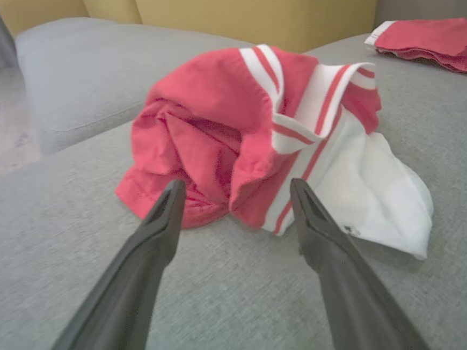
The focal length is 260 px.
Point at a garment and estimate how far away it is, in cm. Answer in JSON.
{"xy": [257, 118], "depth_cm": 13.5}
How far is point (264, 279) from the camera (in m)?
0.138
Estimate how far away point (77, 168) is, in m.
0.248
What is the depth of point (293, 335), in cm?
11.7
